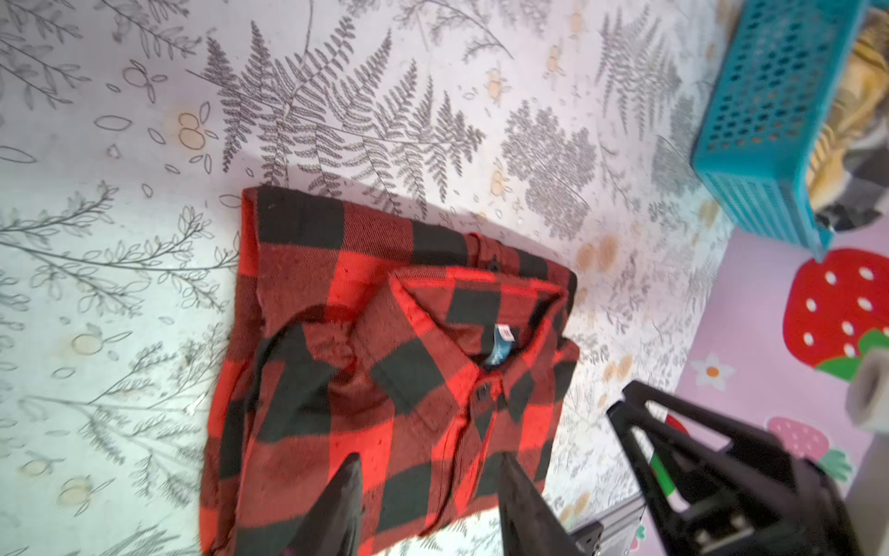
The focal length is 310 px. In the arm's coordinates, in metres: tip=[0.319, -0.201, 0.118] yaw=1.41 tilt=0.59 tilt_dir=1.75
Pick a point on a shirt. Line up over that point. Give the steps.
Shirt: pixel (385, 360)
Where the gripper would land: (342, 351)
Gap right in the image: about 0.019 m
Gap up in the image: about -0.007 m
Image right, in the arm's axes = (cos(yaw), sin(yaw)) = (cos(1.41), sin(1.41)) = (0.160, 0.987)
Image up, in the arm's axes = (-sin(yaw), cos(yaw)) = (-0.987, 0.160)
Move = gap right * image right + gap up * image up = 0.019 * (0.160, 0.987) + (-0.007) * (-0.987, 0.160) = (0.010, 0.018) m
Target = tip + move = (0.319, -0.201) + (0.010, 0.018) = (0.329, -0.183) m
Distance to move = sqrt(0.010^2 + 0.018^2) = 0.021 m
Lined up already (within 0.02 m)? 0.021 >= 0.02, so no
